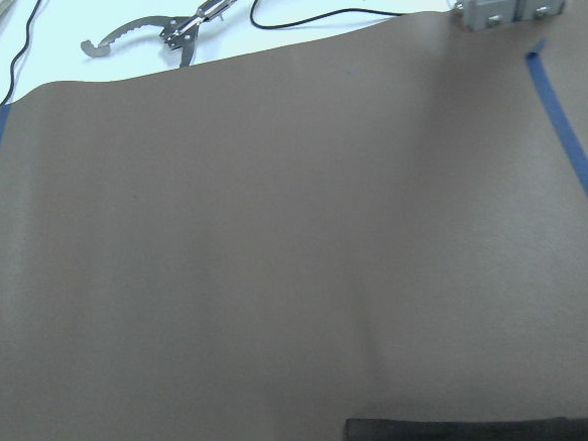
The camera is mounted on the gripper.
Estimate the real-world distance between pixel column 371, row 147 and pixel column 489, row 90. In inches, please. 3.5
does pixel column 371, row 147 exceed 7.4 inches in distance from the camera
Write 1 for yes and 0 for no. 1
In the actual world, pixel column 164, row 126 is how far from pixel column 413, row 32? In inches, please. 7.7
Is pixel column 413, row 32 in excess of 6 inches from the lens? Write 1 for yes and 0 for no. 1
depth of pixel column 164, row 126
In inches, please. 13.7
